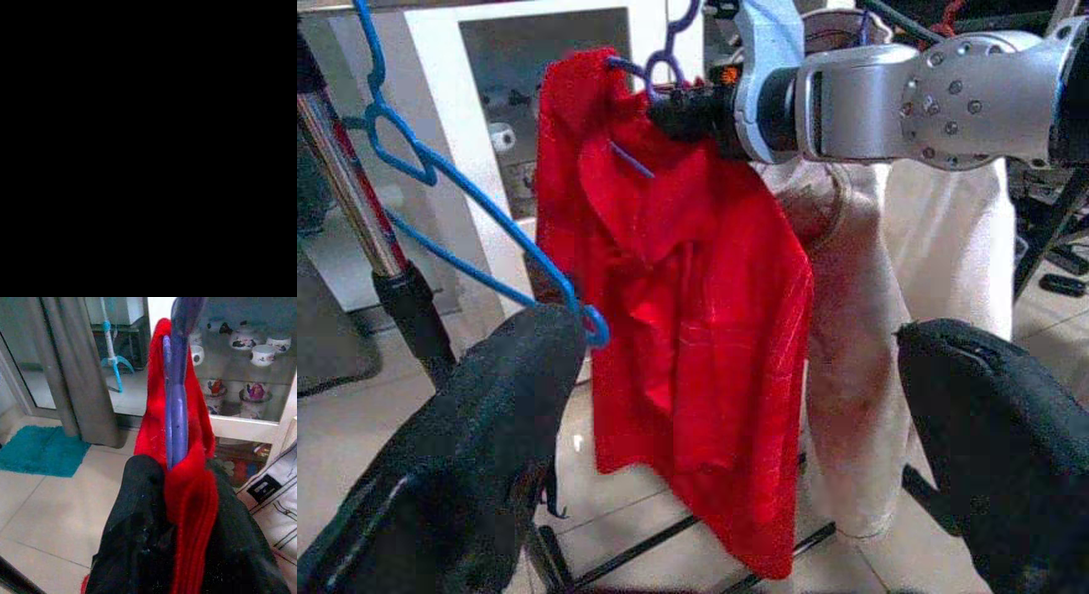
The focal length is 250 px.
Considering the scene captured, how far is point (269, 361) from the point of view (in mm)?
540

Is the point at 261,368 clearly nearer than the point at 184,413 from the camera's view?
No

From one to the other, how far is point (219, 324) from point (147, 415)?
0.559 m

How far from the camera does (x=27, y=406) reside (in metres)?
1.391

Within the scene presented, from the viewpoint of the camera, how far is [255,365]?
583 millimetres

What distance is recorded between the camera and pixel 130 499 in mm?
65

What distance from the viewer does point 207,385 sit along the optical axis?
64.5cm

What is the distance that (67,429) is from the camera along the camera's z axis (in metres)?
1.082

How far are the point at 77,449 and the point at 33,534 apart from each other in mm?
422

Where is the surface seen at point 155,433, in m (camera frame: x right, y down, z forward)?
(0.004, -0.006, 0.119)

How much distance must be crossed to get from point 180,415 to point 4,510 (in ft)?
3.675

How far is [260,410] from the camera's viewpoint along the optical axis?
635 millimetres

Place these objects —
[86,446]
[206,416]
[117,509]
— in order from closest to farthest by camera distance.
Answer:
[117,509] < [206,416] < [86,446]

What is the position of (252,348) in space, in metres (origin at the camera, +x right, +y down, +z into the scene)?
(0.247, -0.231, 0.578)

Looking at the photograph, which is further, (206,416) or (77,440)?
(77,440)

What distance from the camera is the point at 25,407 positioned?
140.2 centimetres

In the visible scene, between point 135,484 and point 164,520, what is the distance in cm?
1.3

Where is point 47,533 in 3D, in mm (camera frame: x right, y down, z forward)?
(-365, 318, 906)

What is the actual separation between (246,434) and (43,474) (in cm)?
88.3

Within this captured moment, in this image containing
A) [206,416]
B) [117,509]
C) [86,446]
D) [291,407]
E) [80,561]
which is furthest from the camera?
[86,446]

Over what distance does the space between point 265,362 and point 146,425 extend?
51.5 cm

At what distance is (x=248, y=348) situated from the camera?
0.583m

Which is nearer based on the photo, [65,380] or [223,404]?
[223,404]
